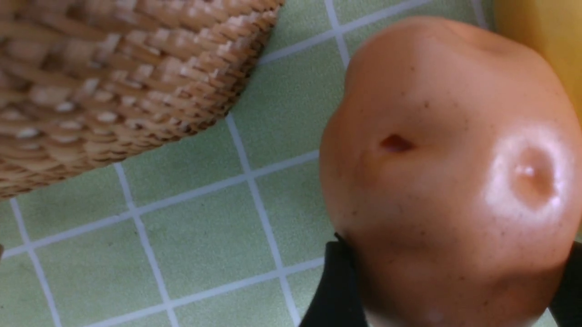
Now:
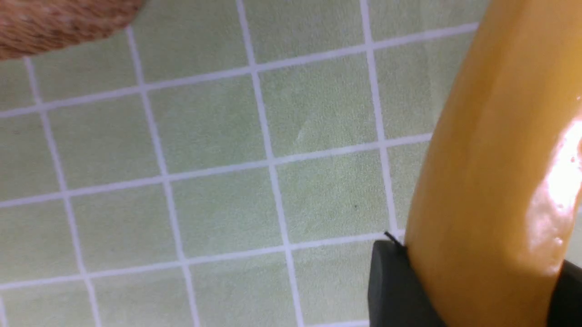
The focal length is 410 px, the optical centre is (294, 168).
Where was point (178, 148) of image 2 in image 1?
[297, 234]
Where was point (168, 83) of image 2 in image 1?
[278, 163]
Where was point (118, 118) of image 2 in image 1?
[225, 211]
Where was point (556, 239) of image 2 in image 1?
moved
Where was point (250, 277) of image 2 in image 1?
out of view
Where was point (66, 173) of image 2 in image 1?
[172, 281]
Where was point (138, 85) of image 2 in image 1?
[243, 170]
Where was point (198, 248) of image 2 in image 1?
out of view
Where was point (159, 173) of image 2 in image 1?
[278, 267]
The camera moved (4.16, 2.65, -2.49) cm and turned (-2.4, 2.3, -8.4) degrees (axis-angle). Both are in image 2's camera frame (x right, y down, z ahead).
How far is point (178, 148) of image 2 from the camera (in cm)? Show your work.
In image 1: (297, 234)
Lens distortion: small
With the camera's turn undone = (297, 234) rotated by (2.4, -2.3, 8.4) degrees = (272, 215)
Disparity in x = 272 - 178 = 94 px
Pixels from centre = 272 - 294 = -22 px
Depth = (focal length × move right - pixels from centre × move ahead) / disparity = (410 × 4.16 - (-22) × (-2.49)) / 94 = (1705.6 - 54.78) / 94 = 1650.82 / 94 = 17.6 cm
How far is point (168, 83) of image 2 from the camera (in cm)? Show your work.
In image 1: (278, 163)
Lens distortion: small
With the camera's turn undone = (278, 163) rotated by (2.4, -2.3, 8.4) degrees = (264, 142)
Disparity in x = 264 - 168 = 96 px
Pixels from centre = 264 - 294 = -30 px
Depth = (focal length × move right - pixels from centre × move ahead) / disparity = (410 × 4.16 - (-30) × (-2.49)) / 96 = (1705.6 - 74.7) / 96 = 1630.9 / 96 = 17.0 cm
